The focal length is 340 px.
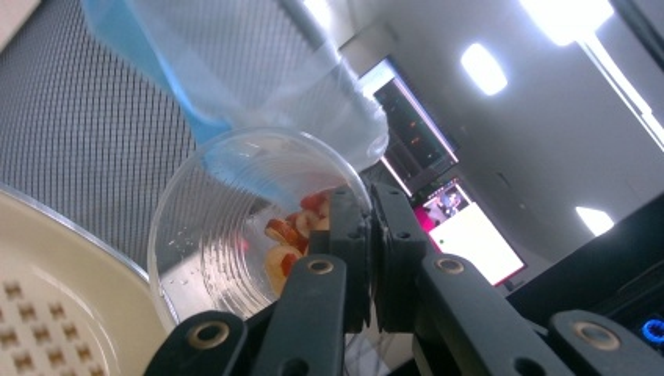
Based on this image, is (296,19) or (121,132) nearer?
(296,19)

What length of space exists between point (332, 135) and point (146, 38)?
9.8 cm

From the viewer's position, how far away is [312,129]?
0.181 meters

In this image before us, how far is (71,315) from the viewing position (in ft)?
0.497

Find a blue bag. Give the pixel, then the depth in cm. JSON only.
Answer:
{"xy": [259, 71], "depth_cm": 15.8}

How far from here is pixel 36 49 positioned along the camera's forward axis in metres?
0.191

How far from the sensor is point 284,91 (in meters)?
0.163

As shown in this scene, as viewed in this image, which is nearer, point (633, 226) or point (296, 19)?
point (296, 19)

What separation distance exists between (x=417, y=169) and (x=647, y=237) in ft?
3.607

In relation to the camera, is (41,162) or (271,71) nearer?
(271,71)

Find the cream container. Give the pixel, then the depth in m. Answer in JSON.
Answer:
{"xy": [47, 298], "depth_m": 0.148}

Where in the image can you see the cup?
(212, 235)

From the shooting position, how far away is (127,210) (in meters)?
0.209

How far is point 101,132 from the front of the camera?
19.1 cm

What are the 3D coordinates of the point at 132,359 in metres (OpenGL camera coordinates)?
(-0.093, -0.080, -0.159)

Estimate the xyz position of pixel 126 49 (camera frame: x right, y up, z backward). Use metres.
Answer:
(-0.087, 0.059, -0.143)

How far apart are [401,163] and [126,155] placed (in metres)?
1.796

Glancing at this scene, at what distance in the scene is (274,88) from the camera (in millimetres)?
162

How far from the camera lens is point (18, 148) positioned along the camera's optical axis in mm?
188

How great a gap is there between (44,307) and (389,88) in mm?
1880
